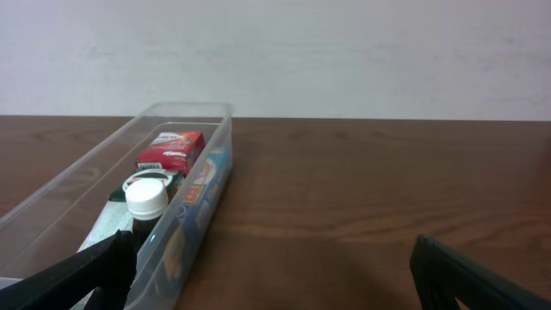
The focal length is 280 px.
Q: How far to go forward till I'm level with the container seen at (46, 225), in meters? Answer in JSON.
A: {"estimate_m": 0.128}
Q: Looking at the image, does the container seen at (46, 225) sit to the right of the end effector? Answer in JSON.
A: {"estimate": false}
